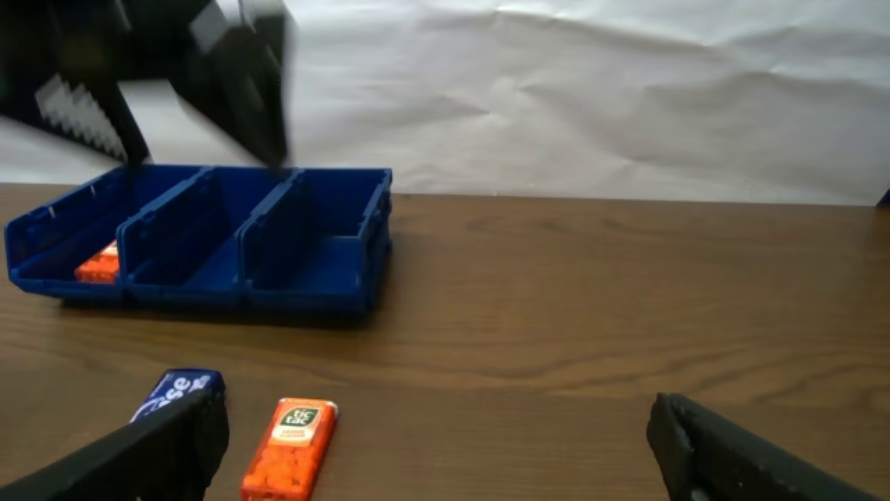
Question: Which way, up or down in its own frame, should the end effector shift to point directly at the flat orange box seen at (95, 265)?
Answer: In the gripper frame, pointing straight at the flat orange box seen at (95, 265) requires the gripper to move down.

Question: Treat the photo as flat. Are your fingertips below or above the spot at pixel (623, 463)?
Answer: In the photo, the fingertips are above the spot at pixel (623, 463).

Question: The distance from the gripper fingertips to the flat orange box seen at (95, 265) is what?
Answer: From the end effector fingertips to the flat orange box seen at (95, 265) it is 409 mm.

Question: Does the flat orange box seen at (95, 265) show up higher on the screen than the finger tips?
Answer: Yes.

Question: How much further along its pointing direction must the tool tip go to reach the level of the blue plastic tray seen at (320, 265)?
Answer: Ignoring sideways offset, the blue plastic tray seen at (320, 265) is ahead of the fingertips along the gripper's axis by 319 mm.

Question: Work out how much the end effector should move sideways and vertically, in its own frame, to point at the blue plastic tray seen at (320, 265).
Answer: The alignment correction needed for the blue plastic tray seen at (320, 265) in the end effector's frame is 128 mm to the left and 150 mm down.

